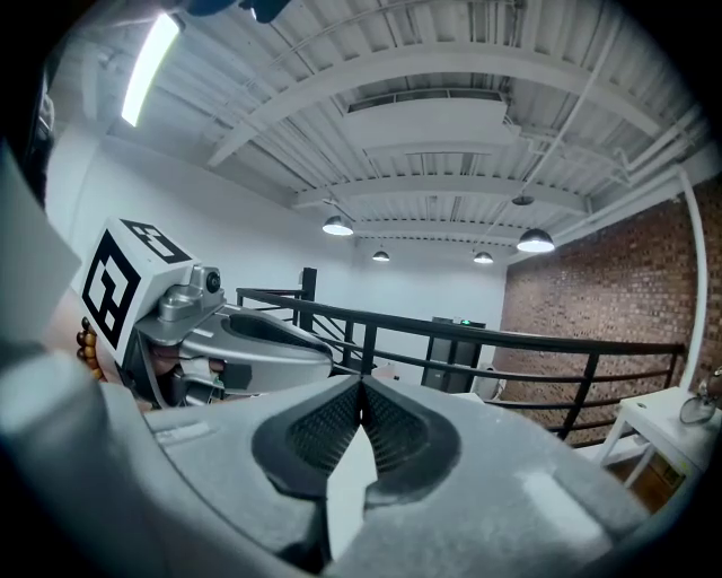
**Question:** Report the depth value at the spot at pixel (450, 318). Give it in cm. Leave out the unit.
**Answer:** 590.3

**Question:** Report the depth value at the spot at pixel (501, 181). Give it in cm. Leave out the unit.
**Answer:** 195.4

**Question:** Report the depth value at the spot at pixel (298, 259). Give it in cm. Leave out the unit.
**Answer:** 409.6

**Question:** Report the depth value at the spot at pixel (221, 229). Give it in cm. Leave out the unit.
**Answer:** 235.7

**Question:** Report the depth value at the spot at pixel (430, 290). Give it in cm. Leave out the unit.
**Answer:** 611.6

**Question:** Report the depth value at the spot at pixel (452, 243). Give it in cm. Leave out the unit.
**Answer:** 574.6

